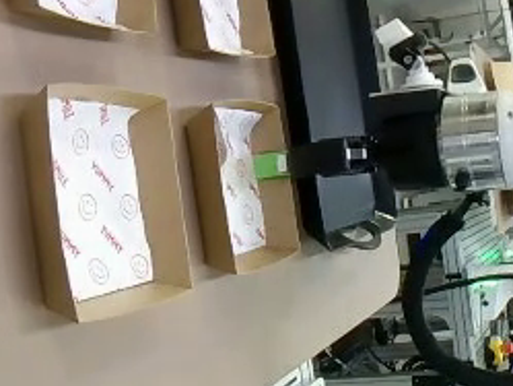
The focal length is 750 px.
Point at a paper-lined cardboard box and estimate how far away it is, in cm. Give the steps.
Location: (157, 199)
Edge pixels: (92, 84), (120, 314)
Span in pixels = sqrt((120 - 92)^2 + (314 - 84)^2) = 232 px
Actual span: about 15.8 cm
Depth = focal length * actual span / span in pixels = 750 * 15.8 / 232 = 51.1 cm
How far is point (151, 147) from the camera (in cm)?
52.5
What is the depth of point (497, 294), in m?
2.537
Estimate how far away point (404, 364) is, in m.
2.571
